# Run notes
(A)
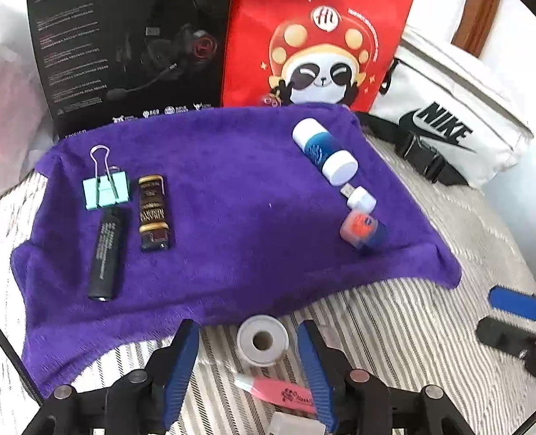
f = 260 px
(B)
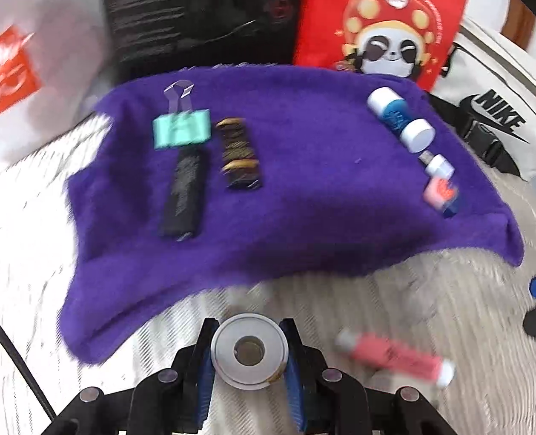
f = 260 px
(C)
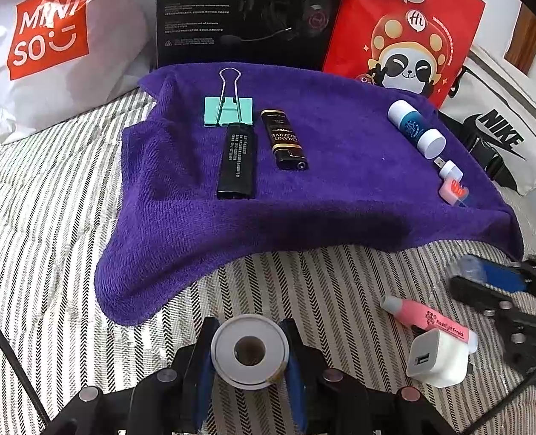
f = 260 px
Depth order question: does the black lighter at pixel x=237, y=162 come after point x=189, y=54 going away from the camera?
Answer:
Nope
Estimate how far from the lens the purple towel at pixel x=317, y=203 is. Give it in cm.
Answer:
13.0 centimeters
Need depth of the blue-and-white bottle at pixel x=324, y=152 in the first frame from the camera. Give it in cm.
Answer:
25.5 centimeters
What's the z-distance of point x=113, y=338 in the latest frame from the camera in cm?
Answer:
10.4 centimeters
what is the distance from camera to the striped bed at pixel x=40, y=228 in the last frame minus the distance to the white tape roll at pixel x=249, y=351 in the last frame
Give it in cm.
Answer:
4.0 centimeters
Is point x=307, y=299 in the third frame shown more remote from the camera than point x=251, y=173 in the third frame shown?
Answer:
Nope
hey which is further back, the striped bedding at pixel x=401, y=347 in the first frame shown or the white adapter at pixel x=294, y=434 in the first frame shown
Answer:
The striped bedding
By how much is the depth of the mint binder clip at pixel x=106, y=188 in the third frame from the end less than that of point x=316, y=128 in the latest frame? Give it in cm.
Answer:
4.3 centimeters
